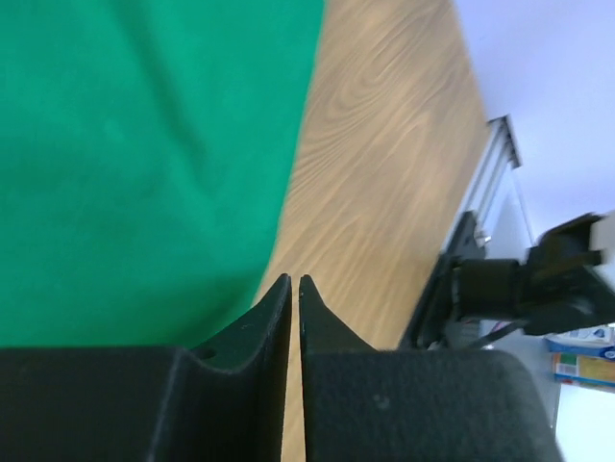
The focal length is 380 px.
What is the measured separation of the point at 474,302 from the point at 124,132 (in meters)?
0.327

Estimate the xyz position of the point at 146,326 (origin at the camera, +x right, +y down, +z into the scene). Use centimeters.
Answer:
(-7.0, 3.8, 15.9)

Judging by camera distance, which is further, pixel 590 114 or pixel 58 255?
pixel 590 114

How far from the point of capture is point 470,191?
0.462 m

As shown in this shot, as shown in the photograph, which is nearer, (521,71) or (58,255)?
(58,255)

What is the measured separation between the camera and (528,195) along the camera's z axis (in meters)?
0.618

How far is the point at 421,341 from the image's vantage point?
0.329m

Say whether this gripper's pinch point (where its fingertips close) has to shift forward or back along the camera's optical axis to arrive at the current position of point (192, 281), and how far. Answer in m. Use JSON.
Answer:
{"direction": "forward", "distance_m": 0.026}

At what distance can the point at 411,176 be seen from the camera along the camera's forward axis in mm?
349

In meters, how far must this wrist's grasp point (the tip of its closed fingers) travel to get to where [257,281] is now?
0.059

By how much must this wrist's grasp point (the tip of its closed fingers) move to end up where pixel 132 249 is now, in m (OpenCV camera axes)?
(-0.069, -0.011, 0.007)

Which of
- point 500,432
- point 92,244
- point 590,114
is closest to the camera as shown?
point 500,432

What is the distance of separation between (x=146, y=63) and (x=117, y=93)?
0.066 feet

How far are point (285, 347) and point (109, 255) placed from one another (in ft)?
0.322

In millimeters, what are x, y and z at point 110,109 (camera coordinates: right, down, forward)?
(-82, -52, 152)

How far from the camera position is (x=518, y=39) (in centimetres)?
47.7

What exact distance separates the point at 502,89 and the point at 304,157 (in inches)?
16.68

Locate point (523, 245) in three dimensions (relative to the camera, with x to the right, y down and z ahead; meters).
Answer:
(0.357, 0.016, 0.626)

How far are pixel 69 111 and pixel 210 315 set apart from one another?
104 millimetres

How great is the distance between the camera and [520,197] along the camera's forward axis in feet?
2.054

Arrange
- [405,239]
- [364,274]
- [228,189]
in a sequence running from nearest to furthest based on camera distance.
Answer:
[228,189]
[364,274]
[405,239]

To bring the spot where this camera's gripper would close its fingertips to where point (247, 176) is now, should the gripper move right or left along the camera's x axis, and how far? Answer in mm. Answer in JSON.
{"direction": "left", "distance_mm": 27}

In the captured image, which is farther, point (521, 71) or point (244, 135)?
point (521, 71)

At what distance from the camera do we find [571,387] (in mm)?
734

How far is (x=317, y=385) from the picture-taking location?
0.032m

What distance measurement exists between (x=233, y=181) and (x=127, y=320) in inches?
3.25

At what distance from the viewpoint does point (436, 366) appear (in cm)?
3.3
